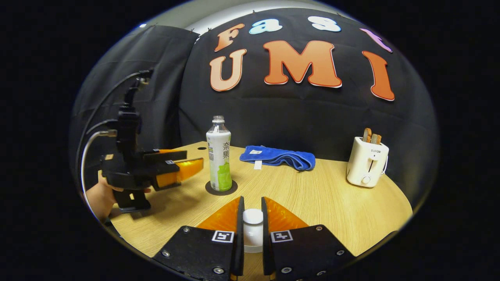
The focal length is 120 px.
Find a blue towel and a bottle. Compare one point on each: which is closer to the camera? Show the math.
Blue towel: at (279, 156), depth ≈ 47.6 cm
Bottle: at (218, 160), depth ≈ 28.0 cm
Comparison: 28.0 < 47.6
Closer to the camera: bottle
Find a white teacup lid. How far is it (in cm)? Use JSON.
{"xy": [253, 216], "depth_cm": 10.2}
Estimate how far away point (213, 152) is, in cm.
27.5
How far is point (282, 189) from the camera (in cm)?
31.2
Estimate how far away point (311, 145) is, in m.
0.507
